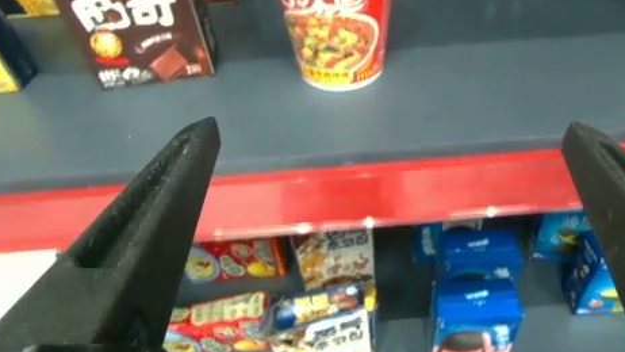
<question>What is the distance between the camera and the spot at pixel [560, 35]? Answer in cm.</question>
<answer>Close to 35.4 centimeters.</answer>
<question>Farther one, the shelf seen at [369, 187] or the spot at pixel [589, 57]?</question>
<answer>Looks like the spot at pixel [589, 57].</answer>
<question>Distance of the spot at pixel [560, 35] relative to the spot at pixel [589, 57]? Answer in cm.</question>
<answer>Approximately 3.6 centimeters.</answer>
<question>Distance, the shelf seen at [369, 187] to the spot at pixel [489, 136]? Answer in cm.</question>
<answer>About 8.2 centimeters, straight-line.</answer>
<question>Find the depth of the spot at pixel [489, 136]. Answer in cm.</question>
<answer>Depth: 27.2 centimeters.</answer>
